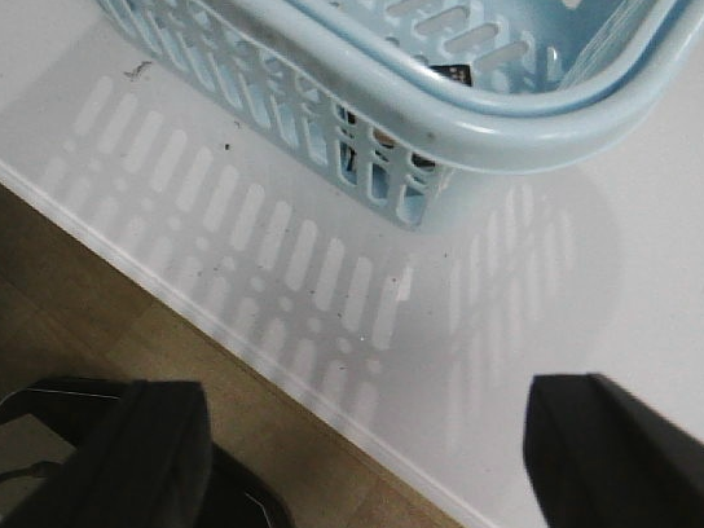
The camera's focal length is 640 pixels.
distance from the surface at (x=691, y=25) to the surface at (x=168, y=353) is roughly 41.8 inches
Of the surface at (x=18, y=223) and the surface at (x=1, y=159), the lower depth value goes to the surface at (x=1, y=159).
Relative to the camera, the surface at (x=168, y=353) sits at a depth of 44.8 inches.
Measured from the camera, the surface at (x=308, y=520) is 42.0 inches away.
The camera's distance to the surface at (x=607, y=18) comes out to 14.1 inches.
